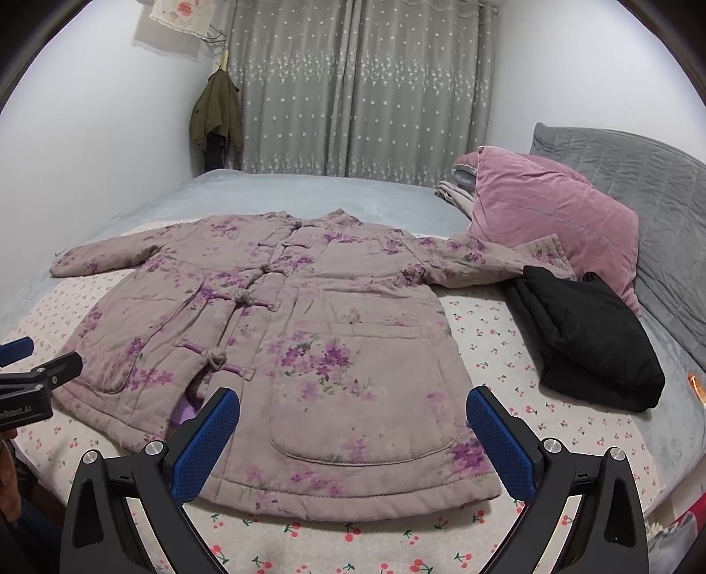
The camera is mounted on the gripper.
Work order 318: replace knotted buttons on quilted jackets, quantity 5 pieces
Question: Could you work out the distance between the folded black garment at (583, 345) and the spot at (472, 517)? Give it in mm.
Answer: approximately 234mm

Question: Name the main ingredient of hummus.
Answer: Chickpeas

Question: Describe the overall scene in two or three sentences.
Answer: A quilted, floral jacket with knotted fastenings is spread out on a bed, with dark gripper jaws in the foreground. A folded black item and pink pillows lie on the right side of the bed. Grey patterned curtains hang at the back of the room, and a dark green garment hangs beside them.

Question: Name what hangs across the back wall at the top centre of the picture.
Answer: Grey patterned curtains

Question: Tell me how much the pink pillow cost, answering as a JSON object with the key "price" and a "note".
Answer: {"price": null, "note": "The price can't be told from the photo."}

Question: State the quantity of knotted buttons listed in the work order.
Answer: The work order lists 5 pieces.

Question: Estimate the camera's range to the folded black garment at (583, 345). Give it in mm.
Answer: approximately 243mm

